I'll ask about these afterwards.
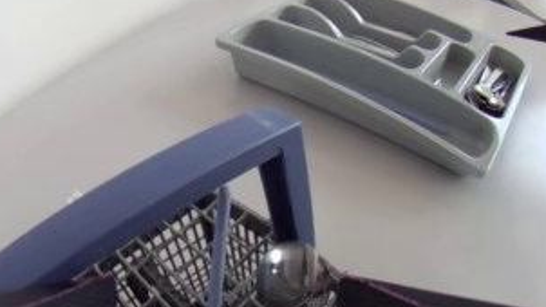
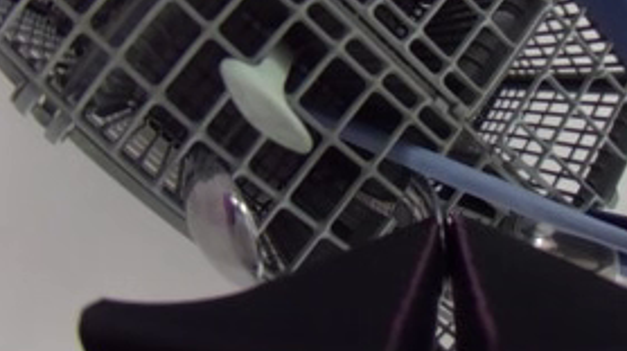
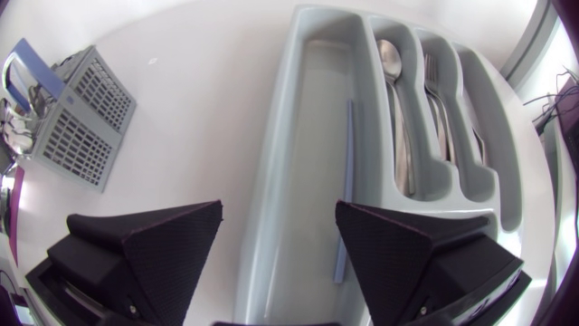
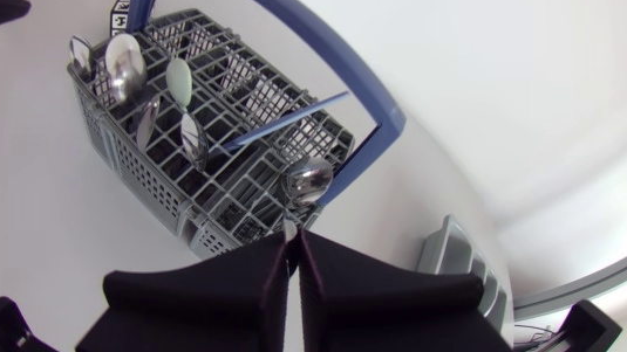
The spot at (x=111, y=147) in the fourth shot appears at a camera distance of 17.9 centimeters.
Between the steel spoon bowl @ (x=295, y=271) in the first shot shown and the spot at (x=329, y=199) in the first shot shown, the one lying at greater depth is the spot at (x=329, y=199) in the first shot shown.
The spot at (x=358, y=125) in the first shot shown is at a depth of 44.9 centimeters.
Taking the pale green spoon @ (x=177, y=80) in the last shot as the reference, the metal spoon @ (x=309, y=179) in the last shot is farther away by 4.0 centimeters.
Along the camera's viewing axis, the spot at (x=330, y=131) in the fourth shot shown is 23.0 centimeters out.
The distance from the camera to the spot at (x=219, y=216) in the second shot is 12.7 centimeters.
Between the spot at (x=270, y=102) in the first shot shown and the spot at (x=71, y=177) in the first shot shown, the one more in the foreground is the spot at (x=71, y=177) in the first shot shown.
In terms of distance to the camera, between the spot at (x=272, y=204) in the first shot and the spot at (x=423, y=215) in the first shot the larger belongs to the spot at (x=423, y=215) in the first shot.
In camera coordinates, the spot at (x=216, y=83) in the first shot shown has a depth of 53.5 centimeters.
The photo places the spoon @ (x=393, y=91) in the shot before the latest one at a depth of 19.7 centimeters.
